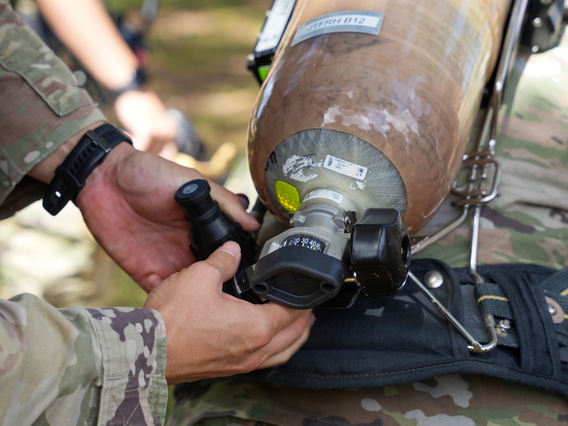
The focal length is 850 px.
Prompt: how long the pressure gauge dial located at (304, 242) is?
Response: 33 mm

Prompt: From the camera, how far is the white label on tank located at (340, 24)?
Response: 746 mm

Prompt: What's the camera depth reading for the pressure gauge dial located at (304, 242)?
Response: 669 mm

